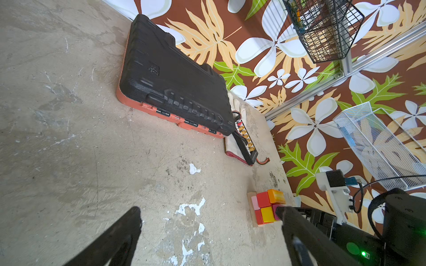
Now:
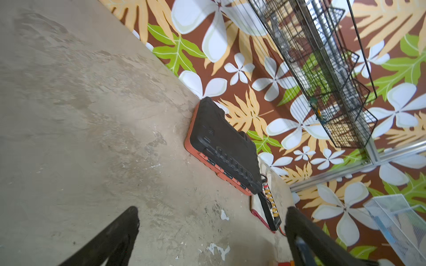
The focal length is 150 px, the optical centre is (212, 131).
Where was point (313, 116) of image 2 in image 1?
[289, 27]
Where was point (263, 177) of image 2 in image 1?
[236, 115]
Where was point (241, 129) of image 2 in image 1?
[206, 61]
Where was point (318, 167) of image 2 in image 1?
[292, 91]
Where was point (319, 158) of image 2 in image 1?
[294, 80]
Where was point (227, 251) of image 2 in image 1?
[202, 204]
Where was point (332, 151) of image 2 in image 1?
[307, 70]
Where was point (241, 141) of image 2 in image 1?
[203, 76]
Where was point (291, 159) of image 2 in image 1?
[265, 87]
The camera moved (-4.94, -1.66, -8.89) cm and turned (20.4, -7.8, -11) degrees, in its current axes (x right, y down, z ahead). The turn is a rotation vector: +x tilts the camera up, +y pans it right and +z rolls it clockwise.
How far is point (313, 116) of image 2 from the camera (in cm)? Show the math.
In image 1: (289, 27)
Lens distortion: small, but non-square pixels can throw off triangulation
Depth ≈ 58.7 cm
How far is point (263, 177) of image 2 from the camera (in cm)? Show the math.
In image 1: (236, 115)
Lens distortion: small
Corrected for the turn = (236, 115) rotated by (-20.4, 7.8, 11) degrees = (256, 177)
Disparity in x = 256 − 263 = -7 px, too small to triangulate
Depth ≈ 53.1 cm
